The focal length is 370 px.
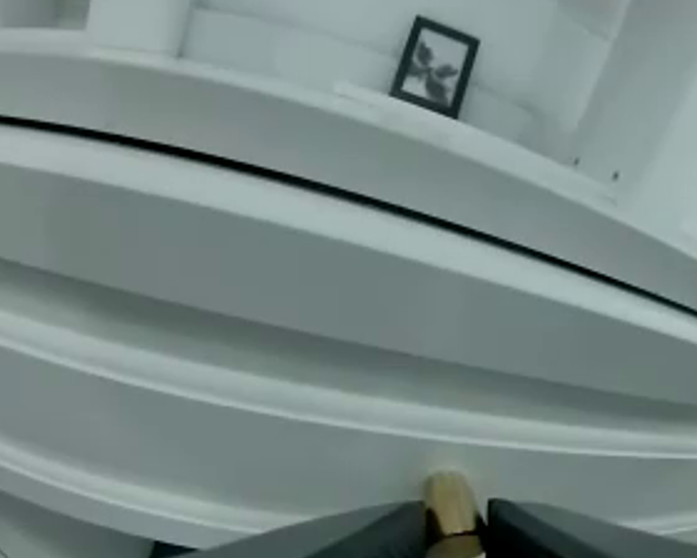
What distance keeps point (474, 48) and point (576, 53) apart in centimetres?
19.6

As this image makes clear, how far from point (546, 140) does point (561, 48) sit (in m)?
0.174

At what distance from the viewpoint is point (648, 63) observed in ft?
1.423

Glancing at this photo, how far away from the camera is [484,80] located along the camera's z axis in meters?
0.600

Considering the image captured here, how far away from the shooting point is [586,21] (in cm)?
53.2

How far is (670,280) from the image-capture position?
88 millimetres

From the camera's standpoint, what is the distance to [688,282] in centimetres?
8.7

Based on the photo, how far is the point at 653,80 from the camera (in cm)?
41.8

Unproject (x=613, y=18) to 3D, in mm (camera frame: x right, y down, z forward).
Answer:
(447, -507, 519)

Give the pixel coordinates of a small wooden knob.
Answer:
(451, 506)

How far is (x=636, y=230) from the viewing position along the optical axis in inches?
3.46

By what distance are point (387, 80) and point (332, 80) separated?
0.089 m

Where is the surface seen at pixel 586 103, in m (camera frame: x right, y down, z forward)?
(0.422, -0.348, 0.589)

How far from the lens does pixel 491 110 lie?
607 millimetres
